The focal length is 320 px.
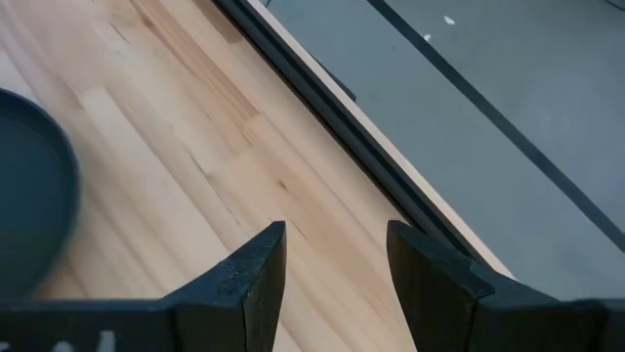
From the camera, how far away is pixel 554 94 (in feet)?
4.99

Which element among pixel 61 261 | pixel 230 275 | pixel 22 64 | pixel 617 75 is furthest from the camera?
pixel 617 75

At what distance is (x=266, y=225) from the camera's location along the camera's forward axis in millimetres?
256

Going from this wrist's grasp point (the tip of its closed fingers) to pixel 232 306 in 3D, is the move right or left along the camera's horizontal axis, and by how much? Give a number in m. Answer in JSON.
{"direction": "left", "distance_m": 0.024}

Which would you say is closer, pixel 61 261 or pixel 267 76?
pixel 61 261

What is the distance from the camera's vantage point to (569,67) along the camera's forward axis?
1.59 metres

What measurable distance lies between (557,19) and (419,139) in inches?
45.92

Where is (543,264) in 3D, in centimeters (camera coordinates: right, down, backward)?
(92.5, 34.1, -124.0)

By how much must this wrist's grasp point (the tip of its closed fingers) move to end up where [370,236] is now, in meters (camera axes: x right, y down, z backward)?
(0.040, 0.030, -0.155)

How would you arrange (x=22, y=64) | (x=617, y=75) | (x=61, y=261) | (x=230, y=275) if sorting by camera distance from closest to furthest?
(x=230, y=275) → (x=61, y=261) → (x=22, y=64) → (x=617, y=75)

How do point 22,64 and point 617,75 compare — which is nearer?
point 22,64

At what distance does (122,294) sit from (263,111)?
0.597 ft

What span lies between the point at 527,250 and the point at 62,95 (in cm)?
150.3

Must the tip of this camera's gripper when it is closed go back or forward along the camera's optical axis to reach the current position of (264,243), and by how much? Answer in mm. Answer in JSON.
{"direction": "back", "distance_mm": 25}

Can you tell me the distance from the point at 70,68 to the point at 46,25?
53mm

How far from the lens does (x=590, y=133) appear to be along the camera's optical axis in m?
1.48

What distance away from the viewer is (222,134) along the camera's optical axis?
27.5 cm

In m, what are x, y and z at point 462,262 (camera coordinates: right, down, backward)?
(0.036, 0.020, -0.073)

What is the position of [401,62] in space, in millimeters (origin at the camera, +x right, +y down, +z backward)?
(421, -532, -1447)

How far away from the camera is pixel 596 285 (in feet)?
4.09

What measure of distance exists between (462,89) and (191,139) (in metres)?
1.48

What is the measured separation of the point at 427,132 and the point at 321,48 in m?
0.59

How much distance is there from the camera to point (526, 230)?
127.7cm

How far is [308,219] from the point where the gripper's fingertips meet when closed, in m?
0.15

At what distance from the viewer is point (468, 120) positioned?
1.40 meters

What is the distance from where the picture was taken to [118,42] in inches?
11.45

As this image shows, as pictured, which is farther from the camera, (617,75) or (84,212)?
(617,75)
